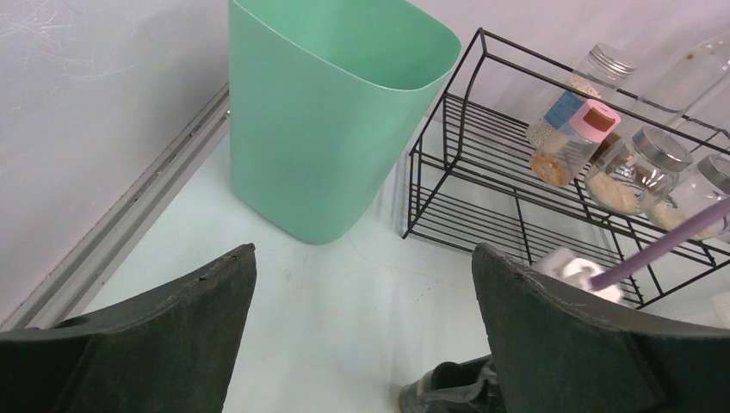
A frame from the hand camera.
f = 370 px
**With x growing to the right, is centre_x minus the shiny round lid seen at x=662, y=151's x less than zero?**
Yes.

**To move the pink lid seen at x=596, y=120 toward the frame edge it is already nearest, should the wrist yaw right or left?**
Left.

**To photograph it on a seamless paper sweep, which of the bead jar seen at x=632, y=176 or the pink lid seen at x=596, y=120 would need the shorter sheet?**
The pink lid.

